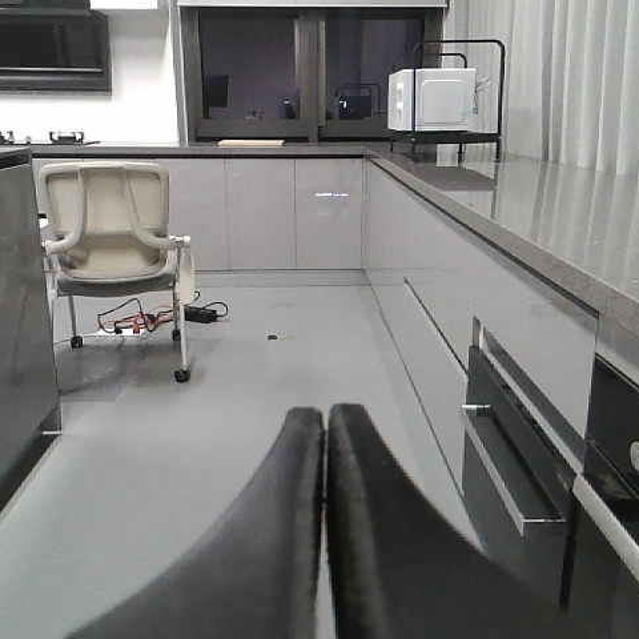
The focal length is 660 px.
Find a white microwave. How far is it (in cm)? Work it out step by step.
Position in the image: (443, 93)
Edges: (389, 99), (474, 99)
Apparent span = 474 − 389 = 85 px
Actual span ≈ 37.2 cm
Distance from the camera = focal length × actual span / apparent span = 660 × 37.2 / 85 = 288.8 cm
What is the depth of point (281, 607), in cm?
6.1
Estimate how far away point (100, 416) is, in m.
2.277
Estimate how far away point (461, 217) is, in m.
1.496
